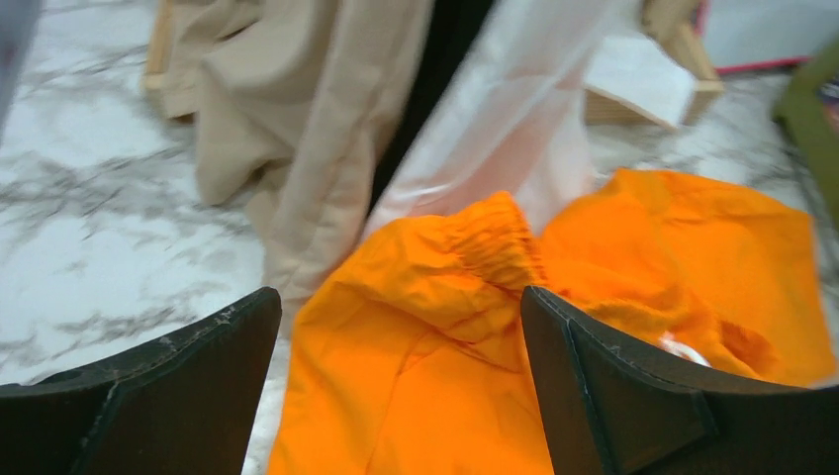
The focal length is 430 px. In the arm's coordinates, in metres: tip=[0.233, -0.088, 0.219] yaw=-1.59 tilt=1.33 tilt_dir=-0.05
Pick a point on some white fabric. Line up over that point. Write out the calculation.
White fabric: at (502, 136)
Where the gripper would land: (387, 373)
Gap right in the image ≈ 0.057 m
Gap up in the image ≈ 0.109 m
Image right, in the arm's axes = (cos(yaw), sin(yaw)) = (cos(-1.59), sin(-1.59)) = (-0.019, -1.000)
Image up, in the arm's axes = (-sin(yaw), cos(yaw)) = (1.000, -0.019)
Move = gap right × image right + gap up × image up = 0.057 × (-0.019, -1.000) + 0.109 × (1.000, -0.019) = (0.108, -0.059) m
Target = tip + move = (0.233, -0.088) + (0.108, -0.059) = (0.341, -0.147) m
Distance to move = √(0.108² + (-0.059)²) = 0.123 m
Lined up already (within 0.02 m)? 0.123 ≥ 0.02, so no
